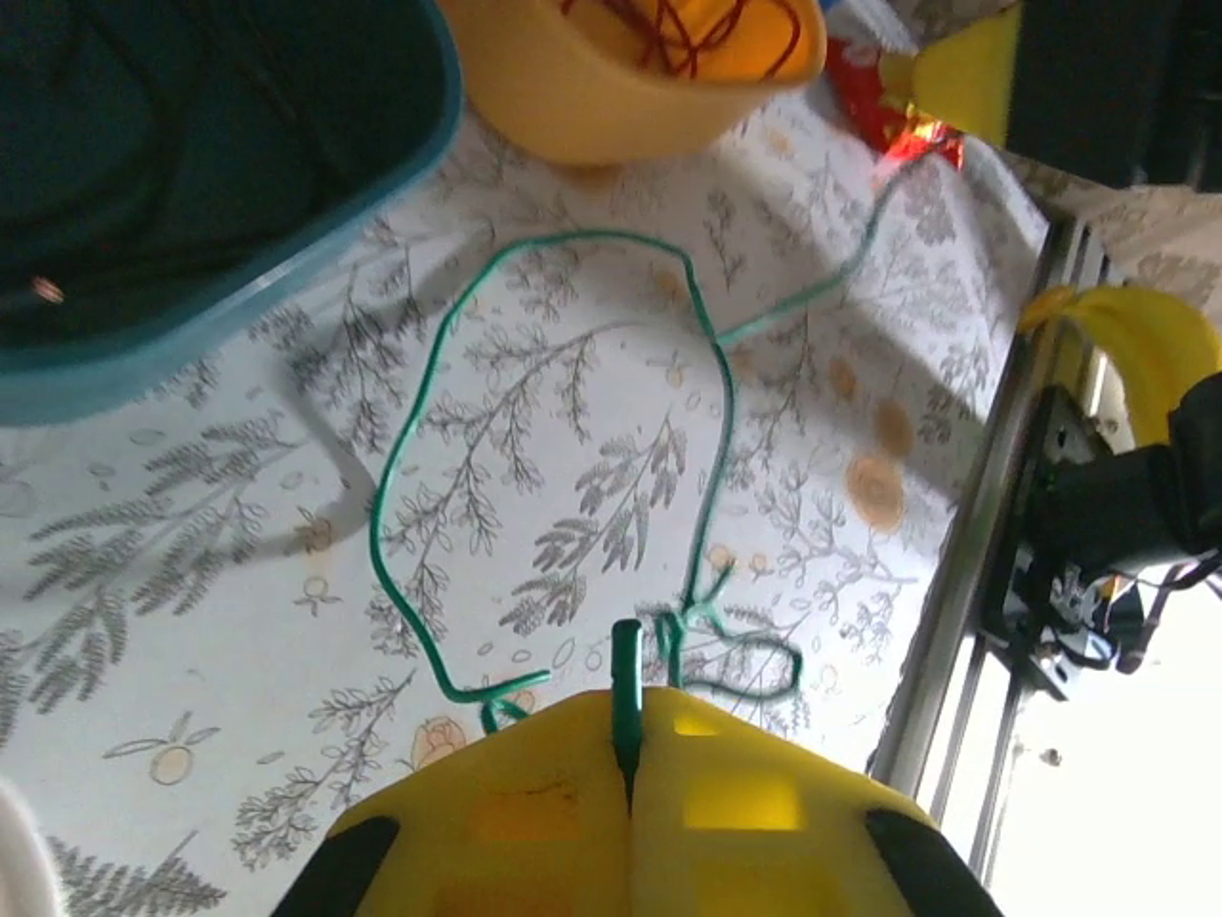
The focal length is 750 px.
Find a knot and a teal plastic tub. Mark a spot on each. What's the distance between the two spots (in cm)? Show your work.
Knot: at (673, 625), depth ≈ 26.3 cm
Teal plastic tub: at (201, 151), depth ≈ 21.7 cm
Gap in the image plane ≈ 20.6 cm
Depth gap = 26.3 − 21.7 = 4.6 cm
Straight-line distance = √(gap in the image plane² + depth gap²) = √(20.6² + 4.6²) = 21.1 cm
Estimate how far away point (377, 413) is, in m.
0.23
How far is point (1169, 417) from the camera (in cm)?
36.9
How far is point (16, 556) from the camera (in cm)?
16.9
